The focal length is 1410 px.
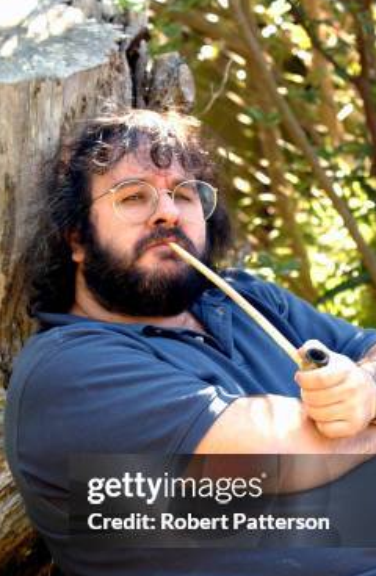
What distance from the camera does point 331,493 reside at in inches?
111

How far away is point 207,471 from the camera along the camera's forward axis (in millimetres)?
2740

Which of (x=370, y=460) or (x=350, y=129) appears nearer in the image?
(x=370, y=460)

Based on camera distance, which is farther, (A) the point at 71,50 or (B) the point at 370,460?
(A) the point at 71,50

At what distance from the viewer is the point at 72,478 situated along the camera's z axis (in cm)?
283

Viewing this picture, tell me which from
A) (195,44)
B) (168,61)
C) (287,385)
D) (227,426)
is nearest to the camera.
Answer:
(227,426)

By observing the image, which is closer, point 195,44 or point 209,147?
point 209,147

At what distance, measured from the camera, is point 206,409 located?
270 cm

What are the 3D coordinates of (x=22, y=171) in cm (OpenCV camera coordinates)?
(-41, -29, 351)

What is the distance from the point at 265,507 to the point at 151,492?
0.76ft

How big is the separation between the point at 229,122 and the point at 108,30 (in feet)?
8.45

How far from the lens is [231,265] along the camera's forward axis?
14.5 feet

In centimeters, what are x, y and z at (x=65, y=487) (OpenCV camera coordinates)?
(-25, 41, 286)

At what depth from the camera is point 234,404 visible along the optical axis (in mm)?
2720

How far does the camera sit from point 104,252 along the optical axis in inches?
130

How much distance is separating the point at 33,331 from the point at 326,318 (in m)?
0.75

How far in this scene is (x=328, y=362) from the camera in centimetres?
272

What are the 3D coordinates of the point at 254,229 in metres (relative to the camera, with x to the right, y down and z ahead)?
(0.29, -0.26, 6.27)

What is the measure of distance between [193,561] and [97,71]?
55.6 inches

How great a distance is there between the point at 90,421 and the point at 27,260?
2.60 feet

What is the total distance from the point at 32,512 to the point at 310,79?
10.5 feet

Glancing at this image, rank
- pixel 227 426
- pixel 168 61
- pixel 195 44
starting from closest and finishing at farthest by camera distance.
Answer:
pixel 227 426, pixel 168 61, pixel 195 44

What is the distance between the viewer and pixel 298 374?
2.71m
